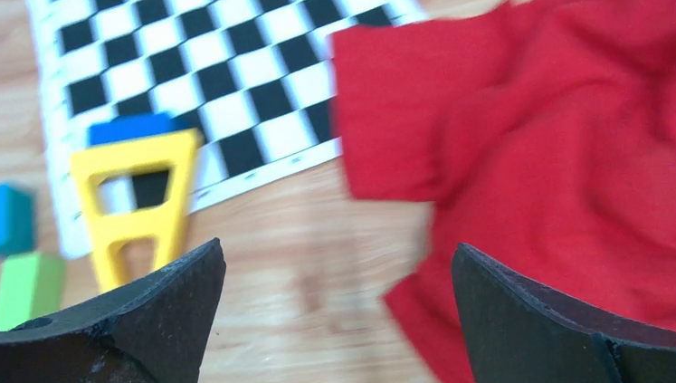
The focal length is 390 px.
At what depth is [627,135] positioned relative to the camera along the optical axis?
0.261 m

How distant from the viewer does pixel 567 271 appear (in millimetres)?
223

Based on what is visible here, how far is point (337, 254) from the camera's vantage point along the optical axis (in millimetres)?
276

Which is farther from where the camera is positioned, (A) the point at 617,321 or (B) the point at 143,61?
(B) the point at 143,61

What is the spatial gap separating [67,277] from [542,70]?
0.377 metres

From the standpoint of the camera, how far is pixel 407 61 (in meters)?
0.330

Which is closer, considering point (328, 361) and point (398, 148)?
point (328, 361)

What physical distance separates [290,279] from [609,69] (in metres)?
0.277

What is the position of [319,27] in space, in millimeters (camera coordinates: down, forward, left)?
(-147, 356, 16)

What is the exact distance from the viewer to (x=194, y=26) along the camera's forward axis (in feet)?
1.213

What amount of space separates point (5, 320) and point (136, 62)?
0.230m

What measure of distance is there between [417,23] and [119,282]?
31.3 centimetres

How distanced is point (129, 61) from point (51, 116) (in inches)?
3.26

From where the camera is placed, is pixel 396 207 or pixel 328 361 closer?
pixel 328 361

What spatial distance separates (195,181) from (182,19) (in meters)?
0.174

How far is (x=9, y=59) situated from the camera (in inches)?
14.82

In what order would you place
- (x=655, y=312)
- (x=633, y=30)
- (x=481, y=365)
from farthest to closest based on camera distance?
(x=633, y=30)
(x=655, y=312)
(x=481, y=365)

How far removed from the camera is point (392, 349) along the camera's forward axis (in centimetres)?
24.8

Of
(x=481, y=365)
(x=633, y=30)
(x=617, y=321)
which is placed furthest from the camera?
(x=633, y=30)

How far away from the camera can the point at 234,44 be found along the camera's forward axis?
35.7cm

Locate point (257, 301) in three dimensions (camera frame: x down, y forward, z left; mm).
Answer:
(76, 268, 55)

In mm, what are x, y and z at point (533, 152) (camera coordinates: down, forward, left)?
(-23, 235, -118)

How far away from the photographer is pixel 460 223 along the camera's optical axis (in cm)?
23.9
